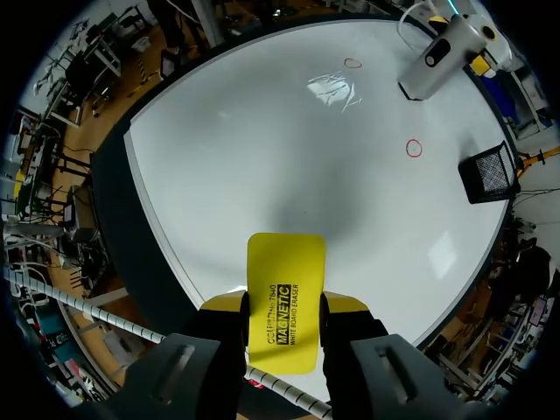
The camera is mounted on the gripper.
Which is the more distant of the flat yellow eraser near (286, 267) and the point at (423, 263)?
the point at (423, 263)

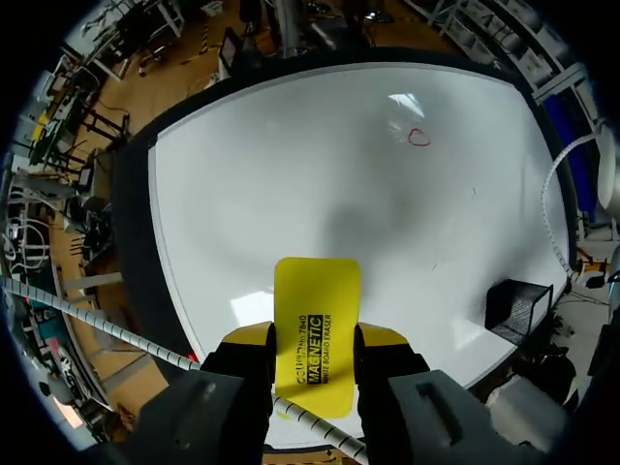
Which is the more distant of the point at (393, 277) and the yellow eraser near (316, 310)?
the point at (393, 277)

